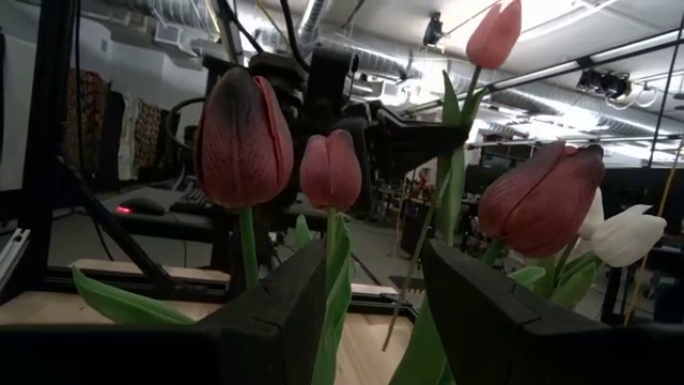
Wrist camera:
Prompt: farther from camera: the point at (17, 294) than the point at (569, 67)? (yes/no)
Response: No.

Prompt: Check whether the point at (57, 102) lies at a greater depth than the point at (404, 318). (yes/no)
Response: No.

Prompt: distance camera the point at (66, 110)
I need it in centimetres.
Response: 58.5 cm.

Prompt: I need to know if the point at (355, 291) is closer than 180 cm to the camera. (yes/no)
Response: Yes.

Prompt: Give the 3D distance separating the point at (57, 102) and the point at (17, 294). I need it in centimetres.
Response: 32.1 cm.

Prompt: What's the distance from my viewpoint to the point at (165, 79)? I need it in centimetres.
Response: 492.5 cm.

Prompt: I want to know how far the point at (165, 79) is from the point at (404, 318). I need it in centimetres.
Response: 531.5 cm.

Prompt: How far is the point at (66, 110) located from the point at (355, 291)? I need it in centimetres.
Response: 66.6 cm.

